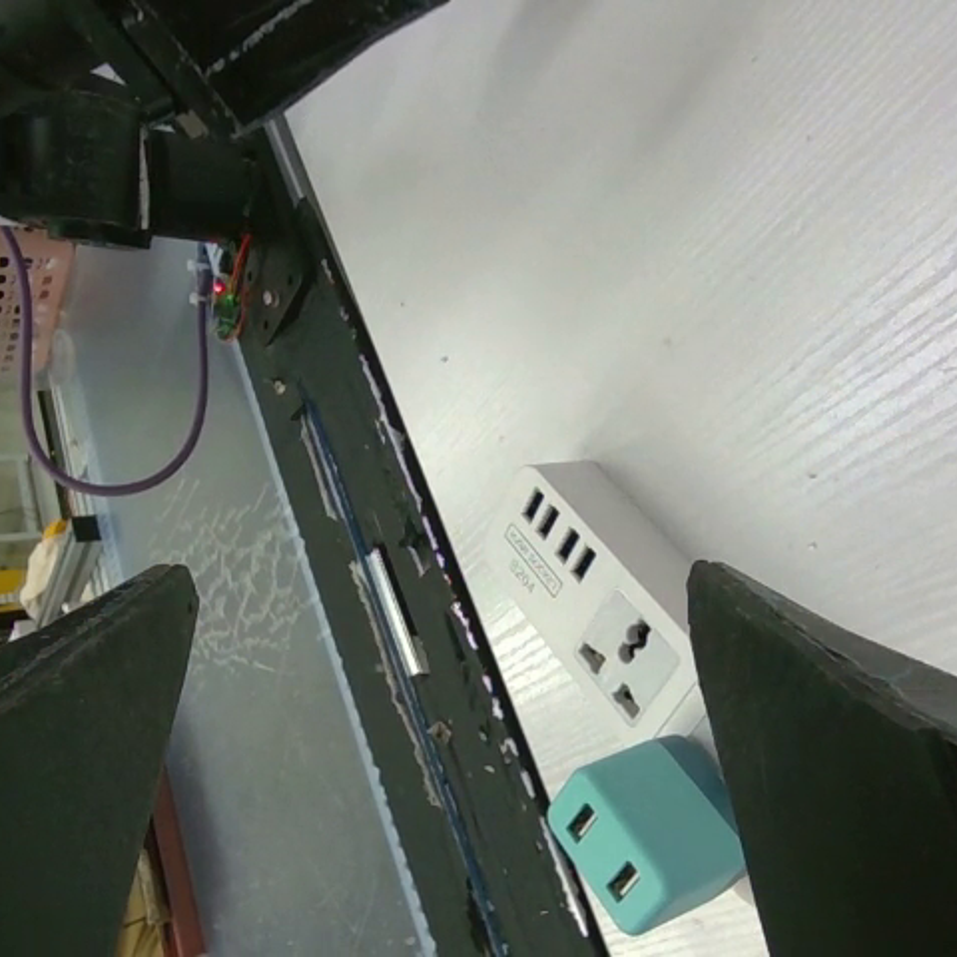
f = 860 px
Tell me the distance between the camera and the white power strip @ [599, 573]. Reply in plain English.

The image puts the white power strip @ [599, 573] at a depth of 29 cm.

Tell me the distance between the camera and the teal plug @ [638, 812]. Reply in plain English.

The image puts the teal plug @ [638, 812] at a depth of 22 cm.

Identify whether the teal plug @ [638, 812] is left or right of the gripper in the image. Reply in plain English.

Relative to the end effector, the teal plug @ [638, 812] falls on the right.

What direction, left or right, puts the gripper in line with the white power strip @ [599, 573]? Reply in plain English.

The white power strip @ [599, 573] is positioned to the gripper's right.

